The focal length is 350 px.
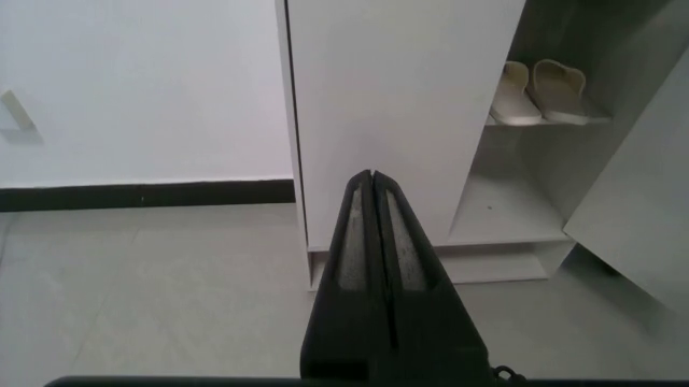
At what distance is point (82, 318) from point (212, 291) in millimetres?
245

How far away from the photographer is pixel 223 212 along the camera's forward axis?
2.892 ft

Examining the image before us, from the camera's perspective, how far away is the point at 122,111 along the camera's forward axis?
0.71 m

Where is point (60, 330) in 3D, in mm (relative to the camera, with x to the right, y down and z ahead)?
(-533, 252, 665)

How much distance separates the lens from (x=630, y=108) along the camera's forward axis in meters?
0.53

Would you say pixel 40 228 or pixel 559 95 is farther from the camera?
pixel 40 228

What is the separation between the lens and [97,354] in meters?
0.63

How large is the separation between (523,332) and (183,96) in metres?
0.81

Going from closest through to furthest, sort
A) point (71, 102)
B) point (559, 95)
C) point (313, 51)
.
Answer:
point (313, 51) → point (559, 95) → point (71, 102)

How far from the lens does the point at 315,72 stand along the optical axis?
0.39 meters

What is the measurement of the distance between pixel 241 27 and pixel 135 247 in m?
0.54

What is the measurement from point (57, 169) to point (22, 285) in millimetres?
257

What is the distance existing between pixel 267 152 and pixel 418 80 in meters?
0.47

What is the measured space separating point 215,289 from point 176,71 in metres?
0.44

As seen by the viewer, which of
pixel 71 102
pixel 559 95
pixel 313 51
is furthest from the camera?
pixel 71 102

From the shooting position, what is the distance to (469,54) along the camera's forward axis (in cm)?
39.6

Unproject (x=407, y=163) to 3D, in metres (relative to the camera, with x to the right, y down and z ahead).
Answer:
(0.090, -0.047, 0.497)

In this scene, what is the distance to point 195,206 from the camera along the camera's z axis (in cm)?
89.1

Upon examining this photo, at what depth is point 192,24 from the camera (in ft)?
2.01

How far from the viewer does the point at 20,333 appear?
0.66 meters

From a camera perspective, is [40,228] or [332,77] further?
[40,228]

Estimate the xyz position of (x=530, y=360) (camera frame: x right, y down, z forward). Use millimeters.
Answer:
(341, 298, 641)

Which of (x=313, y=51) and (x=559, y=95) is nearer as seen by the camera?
(x=313, y=51)
